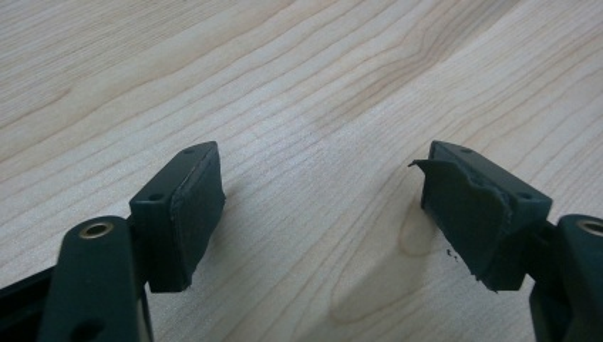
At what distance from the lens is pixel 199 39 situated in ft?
0.461

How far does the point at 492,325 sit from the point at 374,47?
11.5cm

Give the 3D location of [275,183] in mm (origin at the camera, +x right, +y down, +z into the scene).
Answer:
(-10, 4, 112)

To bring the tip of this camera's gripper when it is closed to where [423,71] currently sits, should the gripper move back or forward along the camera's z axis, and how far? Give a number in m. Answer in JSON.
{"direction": "forward", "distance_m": 0.022}

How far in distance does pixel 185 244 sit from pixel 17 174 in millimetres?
89

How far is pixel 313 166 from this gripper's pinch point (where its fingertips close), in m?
0.007

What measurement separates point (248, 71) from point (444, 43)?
0.090m

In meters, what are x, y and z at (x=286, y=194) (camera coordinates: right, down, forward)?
(-0.005, 0.008, 0.110)

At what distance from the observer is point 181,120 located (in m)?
0.123

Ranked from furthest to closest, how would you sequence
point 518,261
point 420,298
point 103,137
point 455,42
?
point 455,42 > point 103,137 > point 420,298 > point 518,261

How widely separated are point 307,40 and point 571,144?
115 mm

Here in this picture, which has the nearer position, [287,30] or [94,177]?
[94,177]

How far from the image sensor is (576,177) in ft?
0.372

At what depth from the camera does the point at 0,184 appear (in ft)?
0.365

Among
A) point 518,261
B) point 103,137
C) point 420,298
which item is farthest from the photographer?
point 103,137

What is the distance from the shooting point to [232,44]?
5.48 inches

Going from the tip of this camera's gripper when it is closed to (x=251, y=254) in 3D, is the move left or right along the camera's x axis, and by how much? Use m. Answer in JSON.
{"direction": "left", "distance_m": 0.027}

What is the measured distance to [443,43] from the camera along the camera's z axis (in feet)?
0.459

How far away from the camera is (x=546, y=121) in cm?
12.3

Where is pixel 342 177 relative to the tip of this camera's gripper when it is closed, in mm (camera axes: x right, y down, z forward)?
(5, 0, 2)

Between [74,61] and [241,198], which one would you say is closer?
[241,198]

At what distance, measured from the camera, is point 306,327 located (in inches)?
3.66

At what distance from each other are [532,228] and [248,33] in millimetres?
131

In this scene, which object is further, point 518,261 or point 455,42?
point 455,42

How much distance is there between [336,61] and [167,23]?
0.270 feet

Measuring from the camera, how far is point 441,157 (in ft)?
0.289

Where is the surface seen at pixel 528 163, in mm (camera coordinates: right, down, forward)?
(86, -3, 116)
